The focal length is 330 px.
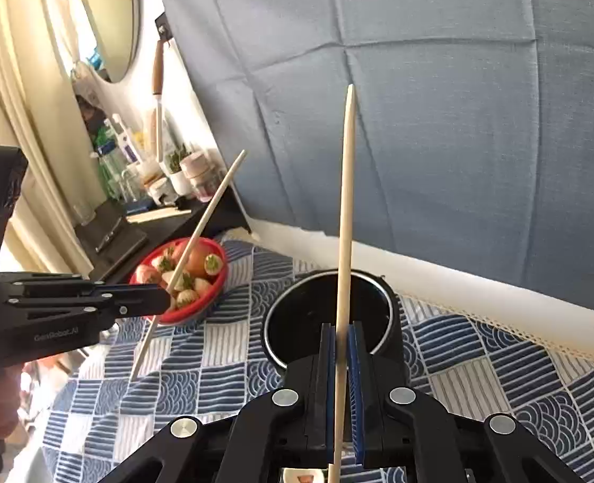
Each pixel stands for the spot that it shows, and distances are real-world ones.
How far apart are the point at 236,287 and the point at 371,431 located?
490 millimetres

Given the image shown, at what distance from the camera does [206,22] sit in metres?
0.436

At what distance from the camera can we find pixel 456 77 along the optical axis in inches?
10.17

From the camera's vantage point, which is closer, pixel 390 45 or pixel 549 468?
pixel 549 468

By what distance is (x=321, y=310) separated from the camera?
11.18 inches

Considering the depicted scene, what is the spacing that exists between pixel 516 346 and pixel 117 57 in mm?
1088

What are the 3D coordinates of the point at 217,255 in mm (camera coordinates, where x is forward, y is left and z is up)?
(538, 134, -22)

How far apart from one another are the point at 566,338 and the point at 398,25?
40.5 cm

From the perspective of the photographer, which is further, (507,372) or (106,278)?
(106,278)

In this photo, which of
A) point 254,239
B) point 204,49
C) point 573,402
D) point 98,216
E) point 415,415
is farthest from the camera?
point 98,216

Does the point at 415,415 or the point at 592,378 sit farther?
the point at 592,378

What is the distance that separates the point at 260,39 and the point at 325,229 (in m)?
0.335

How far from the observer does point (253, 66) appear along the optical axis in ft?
1.427

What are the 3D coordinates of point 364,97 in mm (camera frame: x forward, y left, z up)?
(348, -74, 168)

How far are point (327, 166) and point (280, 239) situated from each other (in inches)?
9.33

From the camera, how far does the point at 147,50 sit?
59.9 centimetres

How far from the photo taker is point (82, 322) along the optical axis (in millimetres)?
139

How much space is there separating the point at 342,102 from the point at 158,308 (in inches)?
12.18

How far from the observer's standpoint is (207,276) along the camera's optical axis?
1.636ft

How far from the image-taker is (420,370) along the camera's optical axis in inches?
13.19

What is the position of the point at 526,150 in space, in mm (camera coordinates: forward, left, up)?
(250, -219, 91)

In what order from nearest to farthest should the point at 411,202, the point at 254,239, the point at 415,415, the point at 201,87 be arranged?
the point at 415,415
the point at 411,202
the point at 201,87
the point at 254,239

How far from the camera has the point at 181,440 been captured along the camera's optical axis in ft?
0.205
